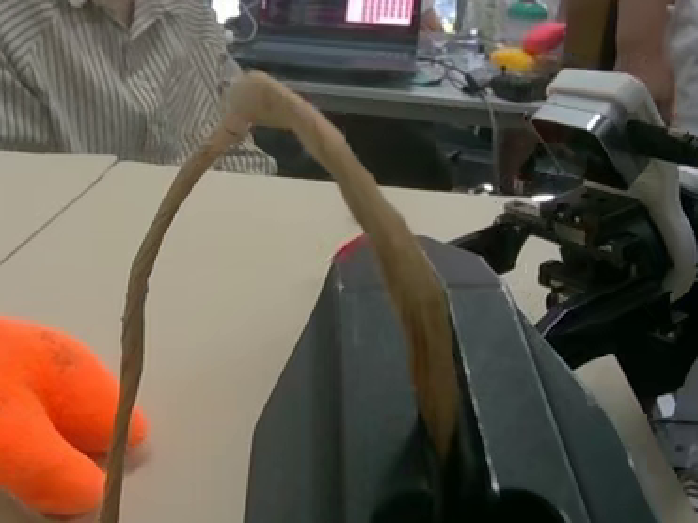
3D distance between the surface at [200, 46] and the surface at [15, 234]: 54.6 centimeters
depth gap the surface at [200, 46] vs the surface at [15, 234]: 46.5 centimeters
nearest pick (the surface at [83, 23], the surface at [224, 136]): the surface at [224, 136]
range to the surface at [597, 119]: 28.2 centimeters
